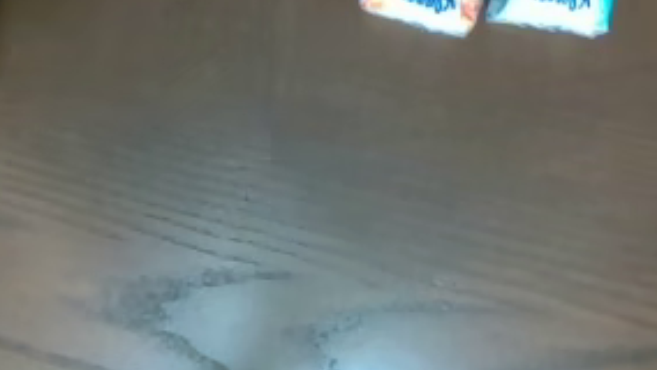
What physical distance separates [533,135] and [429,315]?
105 mm

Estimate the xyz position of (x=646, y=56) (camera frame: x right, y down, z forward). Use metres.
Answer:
(0.154, -0.063, 0.366)

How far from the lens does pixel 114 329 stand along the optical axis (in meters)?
0.395

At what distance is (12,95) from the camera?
37.9 centimetres

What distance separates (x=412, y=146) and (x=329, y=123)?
43mm

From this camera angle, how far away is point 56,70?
0.376m

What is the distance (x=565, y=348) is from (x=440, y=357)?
0.064m

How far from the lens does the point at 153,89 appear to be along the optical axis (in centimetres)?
37.6

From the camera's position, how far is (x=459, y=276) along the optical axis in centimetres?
38.5

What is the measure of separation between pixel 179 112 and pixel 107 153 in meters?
0.043

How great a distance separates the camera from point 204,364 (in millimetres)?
396

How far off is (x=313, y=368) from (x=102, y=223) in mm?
133

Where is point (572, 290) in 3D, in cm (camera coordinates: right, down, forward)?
(12.4, 5.3, 38.4)

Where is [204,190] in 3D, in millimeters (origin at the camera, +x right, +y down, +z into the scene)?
(-63, 3, 383)

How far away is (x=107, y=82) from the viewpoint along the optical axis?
0.377 meters

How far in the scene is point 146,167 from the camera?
0.382m

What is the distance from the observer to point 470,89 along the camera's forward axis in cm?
37.1

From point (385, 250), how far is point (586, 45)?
14.1 cm
